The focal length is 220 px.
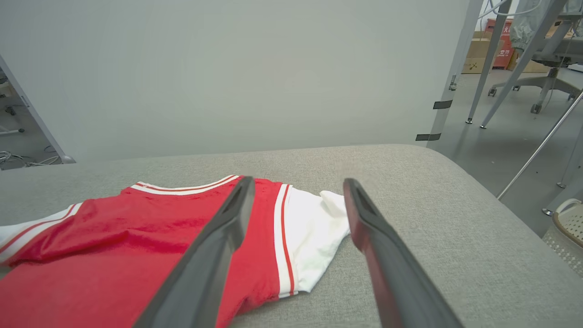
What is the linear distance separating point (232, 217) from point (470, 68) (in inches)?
119.54

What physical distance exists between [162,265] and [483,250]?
34.5cm

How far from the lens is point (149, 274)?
0.22 meters

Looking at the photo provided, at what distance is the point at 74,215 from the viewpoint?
286mm

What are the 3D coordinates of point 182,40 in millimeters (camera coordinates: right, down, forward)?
(-254, -291, 514)

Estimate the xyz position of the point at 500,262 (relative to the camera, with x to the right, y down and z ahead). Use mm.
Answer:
(222, 104, 227)

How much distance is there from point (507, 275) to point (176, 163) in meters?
0.49

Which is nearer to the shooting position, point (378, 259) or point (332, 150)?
point (378, 259)

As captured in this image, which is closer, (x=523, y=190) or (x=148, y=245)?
(x=148, y=245)

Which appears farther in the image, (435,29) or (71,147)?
(71,147)

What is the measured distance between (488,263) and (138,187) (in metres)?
0.47

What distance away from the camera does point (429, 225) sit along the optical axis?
269 millimetres

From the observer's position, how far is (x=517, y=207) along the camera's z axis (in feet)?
2.57

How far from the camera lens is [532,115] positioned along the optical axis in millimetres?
1420

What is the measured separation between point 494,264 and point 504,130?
154.5cm

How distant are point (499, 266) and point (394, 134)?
1.457 ft

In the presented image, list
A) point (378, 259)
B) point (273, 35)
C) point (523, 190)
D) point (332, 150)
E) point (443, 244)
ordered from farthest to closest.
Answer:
point (523, 190)
point (273, 35)
point (332, 150)
point (443, 244)
point (378, 259)

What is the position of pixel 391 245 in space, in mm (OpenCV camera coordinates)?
(32, 26, 71)

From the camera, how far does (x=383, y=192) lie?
0.32 meters

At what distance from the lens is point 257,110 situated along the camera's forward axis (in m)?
0.60

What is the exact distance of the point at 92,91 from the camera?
59.7 cm

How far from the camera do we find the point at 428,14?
0.46m

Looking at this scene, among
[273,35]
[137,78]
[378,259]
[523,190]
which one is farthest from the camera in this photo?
[523,190]
